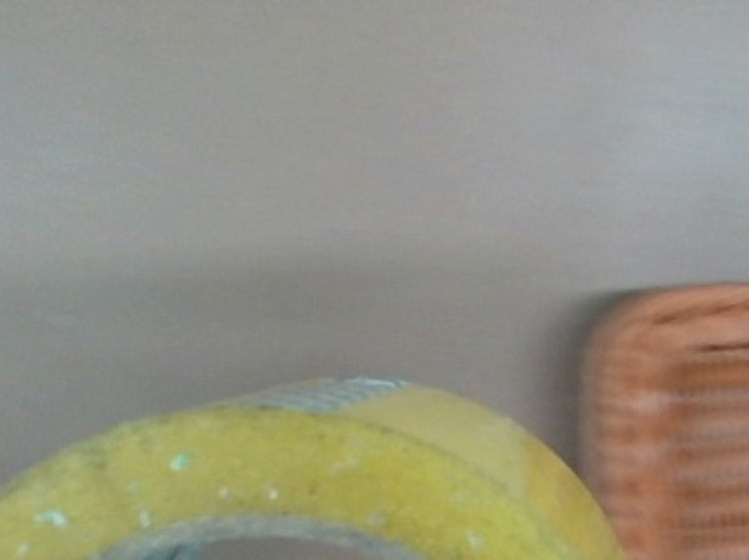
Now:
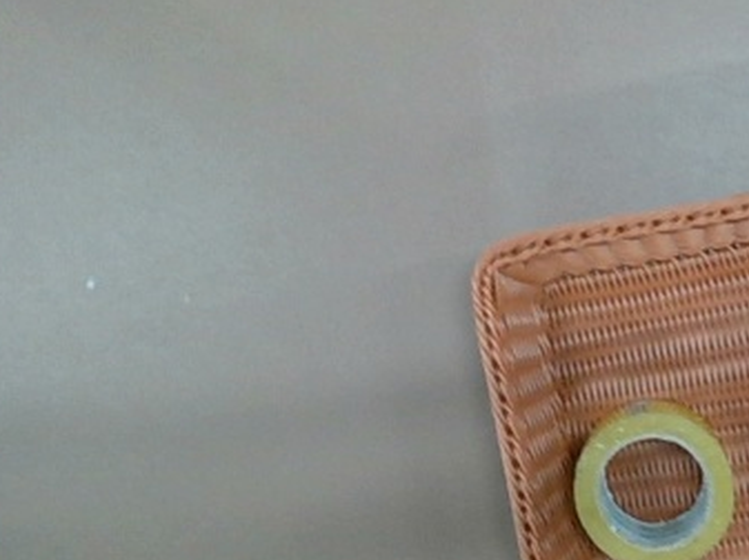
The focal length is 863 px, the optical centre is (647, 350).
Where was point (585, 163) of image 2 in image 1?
out of view
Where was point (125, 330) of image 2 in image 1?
out of view
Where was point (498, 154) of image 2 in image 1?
[620, 139]
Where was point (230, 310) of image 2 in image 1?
[110, 345]
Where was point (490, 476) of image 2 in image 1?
out of view
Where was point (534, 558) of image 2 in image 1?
out of view
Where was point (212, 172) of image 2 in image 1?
[98, 98]
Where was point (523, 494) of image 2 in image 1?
out of view
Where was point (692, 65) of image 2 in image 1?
out of view
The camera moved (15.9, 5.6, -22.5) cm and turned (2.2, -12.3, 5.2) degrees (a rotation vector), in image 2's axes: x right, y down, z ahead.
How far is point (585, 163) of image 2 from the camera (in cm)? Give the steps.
Same point in image 1: out of view, so can't triangulate
Estimated depth ≈ 57.8 cm
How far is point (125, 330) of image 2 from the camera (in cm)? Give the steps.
Same point in image 1: out of view, so can't triangulate
Estimated depth ≈ 61.1 cm
